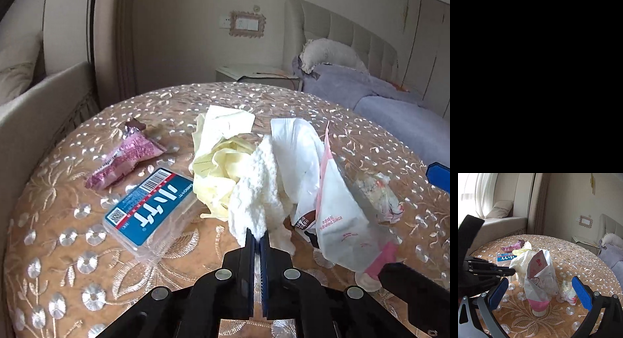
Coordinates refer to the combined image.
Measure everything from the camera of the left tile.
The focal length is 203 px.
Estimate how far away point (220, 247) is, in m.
0.163
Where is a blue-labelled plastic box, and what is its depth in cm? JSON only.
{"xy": [148, 207], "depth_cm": 14.4}
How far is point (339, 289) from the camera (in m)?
0.143
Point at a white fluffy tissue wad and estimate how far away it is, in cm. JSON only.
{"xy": [255, 184], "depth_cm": 12.1}
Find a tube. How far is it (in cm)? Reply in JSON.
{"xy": [339, 224], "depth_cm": 11.6}
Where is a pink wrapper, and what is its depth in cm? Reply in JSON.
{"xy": [125, 157], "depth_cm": 19.4}
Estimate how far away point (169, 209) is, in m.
0.146
